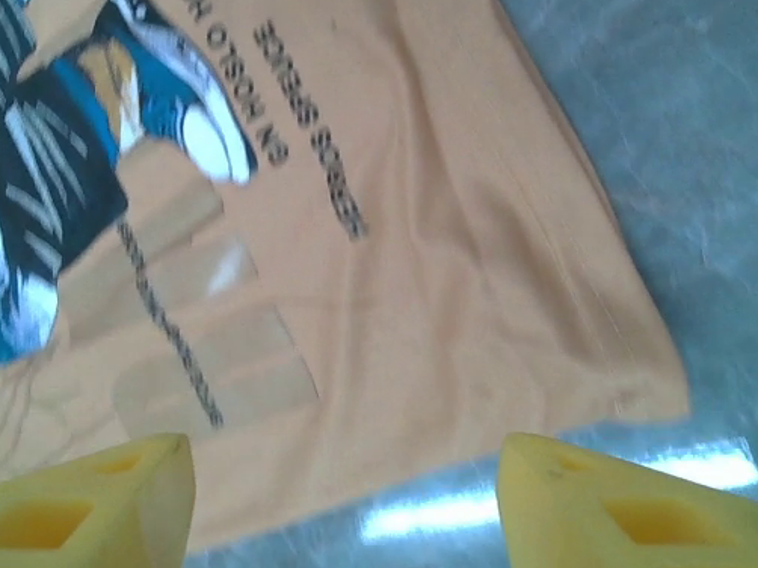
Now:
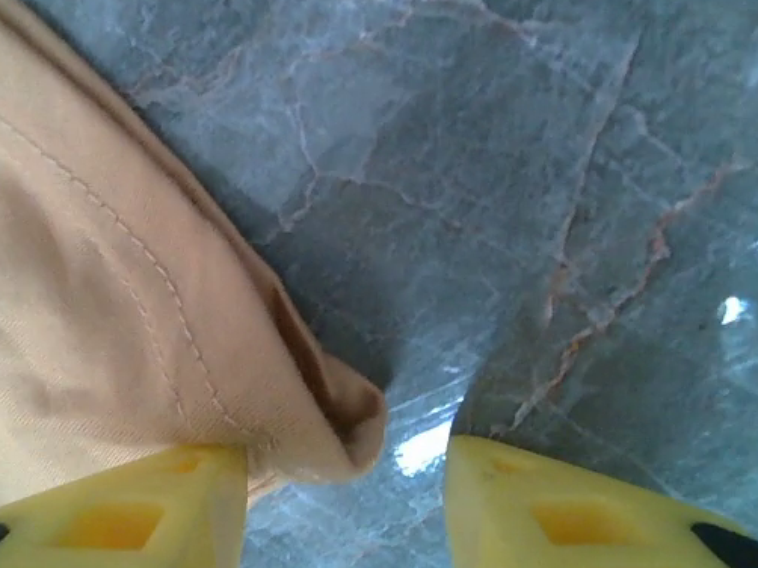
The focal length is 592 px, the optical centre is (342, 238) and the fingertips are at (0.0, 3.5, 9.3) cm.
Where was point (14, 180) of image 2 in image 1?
[514, 213]
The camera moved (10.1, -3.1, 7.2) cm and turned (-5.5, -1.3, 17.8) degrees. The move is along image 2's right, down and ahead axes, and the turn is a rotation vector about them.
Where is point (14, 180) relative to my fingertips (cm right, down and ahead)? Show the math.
Match in image 1: (514, 213)
Lens distortion: small
With the camera's turn undone = (514, 213) rotated by (5.5, 1.3, -17.8) degrees = (506, 101)
Shift in x = 506 − 14 = 492 px
Pixels from centre = 506 − 342 = 164 px
Depth = (focal length × move right − pixels from centre × move ahead) ÷ shift = (592 × 10.1 − 164 × 7.2) ÷ 492 = (5979.2 − 1180.8) ÷ 492 = 4798.4 ÷ 492 = 9.8 cm
Right of the camera = (x − centre x) × depth ÷ focal length = (14 − 342) × 9.8 ÷ 592 = -5.4 cm
Down from the camera = (y − centre y) × depth ÷ focal length = (180 − 238) × 9.8 ÷ 592 = -1.0 cm
Offset = (right, down, depth) − fingertips = (-5.4, -1.0, 9.8) − (0.0, 3.5, 9.3) = (-5.4, -4.5, 0.5) cm
Would closing now pinch that exact spot? no
